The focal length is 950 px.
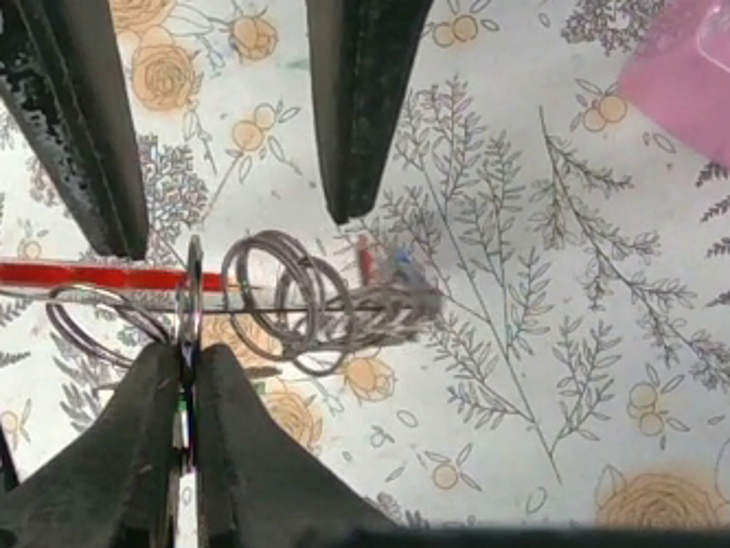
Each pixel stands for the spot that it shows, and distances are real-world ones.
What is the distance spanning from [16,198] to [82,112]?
293mm

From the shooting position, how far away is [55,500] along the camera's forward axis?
0.269ft

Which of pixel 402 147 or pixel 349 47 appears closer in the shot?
pixel 349 47

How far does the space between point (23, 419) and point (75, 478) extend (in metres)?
0.32

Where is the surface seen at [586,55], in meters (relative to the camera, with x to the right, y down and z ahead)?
(0.079, -0.081, 0.366)

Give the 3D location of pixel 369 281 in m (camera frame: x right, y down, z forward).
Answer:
(0.000, 0.003, 0.372)

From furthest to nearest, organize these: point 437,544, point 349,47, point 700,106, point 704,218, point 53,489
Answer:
point 704,218 → point 700,106 → point 349,47 → point 53,489 → point 437,544

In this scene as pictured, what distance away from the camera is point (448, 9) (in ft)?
1.21

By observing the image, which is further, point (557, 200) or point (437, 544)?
point (557, 200)

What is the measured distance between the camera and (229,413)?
0.360ft

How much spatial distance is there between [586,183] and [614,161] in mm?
13

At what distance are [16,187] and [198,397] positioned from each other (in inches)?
11.62

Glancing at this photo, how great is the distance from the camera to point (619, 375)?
369 mm

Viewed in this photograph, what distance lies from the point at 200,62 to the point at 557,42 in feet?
0.45

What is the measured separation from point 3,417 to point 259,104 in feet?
0.56

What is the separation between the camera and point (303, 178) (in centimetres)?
37.4

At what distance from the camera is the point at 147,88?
1.233 feet

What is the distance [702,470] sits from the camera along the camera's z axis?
0.37 metres

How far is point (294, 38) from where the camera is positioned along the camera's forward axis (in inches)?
14.64

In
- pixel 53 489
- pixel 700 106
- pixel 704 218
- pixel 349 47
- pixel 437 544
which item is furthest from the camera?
pixel 704 218

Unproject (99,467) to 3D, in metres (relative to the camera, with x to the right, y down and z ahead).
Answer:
(-0.026, 0.019, 0.091)

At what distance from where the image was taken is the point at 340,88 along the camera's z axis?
0.369 feet

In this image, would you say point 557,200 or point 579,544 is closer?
point 579,544
